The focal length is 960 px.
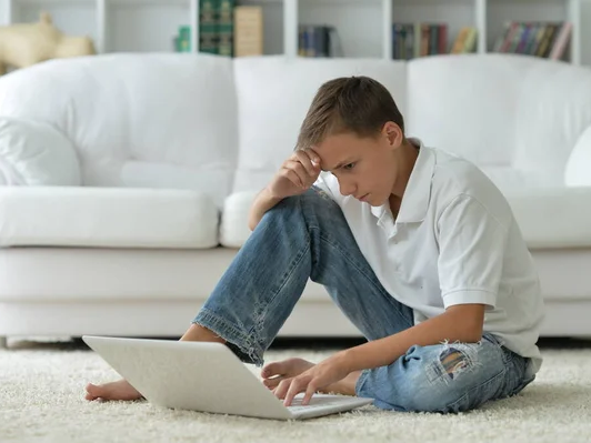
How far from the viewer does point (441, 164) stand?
1.49 metres

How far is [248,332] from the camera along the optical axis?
1.49 metres

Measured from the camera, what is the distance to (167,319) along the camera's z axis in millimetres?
2492

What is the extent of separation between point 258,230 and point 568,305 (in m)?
1.22

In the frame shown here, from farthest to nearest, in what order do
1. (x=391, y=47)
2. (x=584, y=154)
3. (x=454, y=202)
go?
(x=391, y=47) > (x=584, y=154) > (x=454, y=202)

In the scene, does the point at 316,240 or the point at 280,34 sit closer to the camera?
the point at 316,240

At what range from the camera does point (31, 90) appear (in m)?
3.11

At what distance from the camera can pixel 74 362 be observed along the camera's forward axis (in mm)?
2197

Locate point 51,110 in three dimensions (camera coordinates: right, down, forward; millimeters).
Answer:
(-782, -356, 3082)

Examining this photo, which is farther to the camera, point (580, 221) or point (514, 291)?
point (580, 221)

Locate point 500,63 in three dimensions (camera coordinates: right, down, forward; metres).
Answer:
(0.69, -0.53, 3.26)

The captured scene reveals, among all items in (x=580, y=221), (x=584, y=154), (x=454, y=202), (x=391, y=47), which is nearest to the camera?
(x=454, y=202)

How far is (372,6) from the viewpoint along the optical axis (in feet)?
13.3

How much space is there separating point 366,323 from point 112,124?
69.1 inches

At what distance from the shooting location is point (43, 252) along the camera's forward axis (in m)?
2.44

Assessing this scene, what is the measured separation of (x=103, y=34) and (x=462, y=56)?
1472 mm

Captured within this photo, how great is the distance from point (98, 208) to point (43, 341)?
66 centimetres

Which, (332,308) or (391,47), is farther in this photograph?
(391,47)

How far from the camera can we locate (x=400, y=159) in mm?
1506

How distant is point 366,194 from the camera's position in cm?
146

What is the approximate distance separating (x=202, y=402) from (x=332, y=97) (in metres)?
0.49

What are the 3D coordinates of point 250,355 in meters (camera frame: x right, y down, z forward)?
(-0.07, 0.21, 1.51)

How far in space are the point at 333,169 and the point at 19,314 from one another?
133cm
